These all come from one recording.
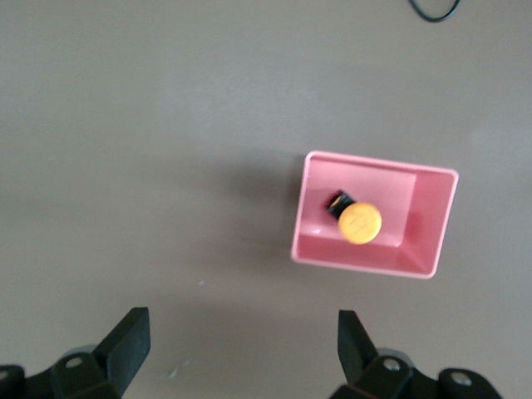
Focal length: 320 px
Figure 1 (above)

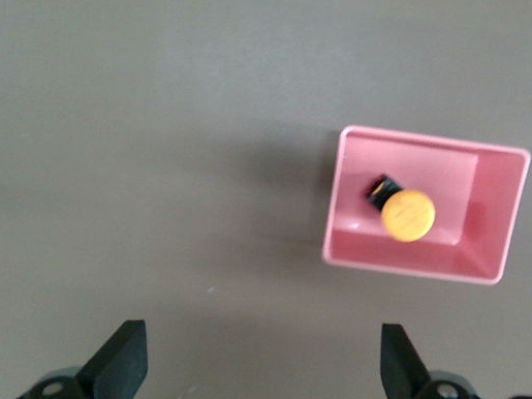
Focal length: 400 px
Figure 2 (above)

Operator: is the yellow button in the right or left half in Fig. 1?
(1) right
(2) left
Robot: 1
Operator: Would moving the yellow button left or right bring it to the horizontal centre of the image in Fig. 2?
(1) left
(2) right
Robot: 1
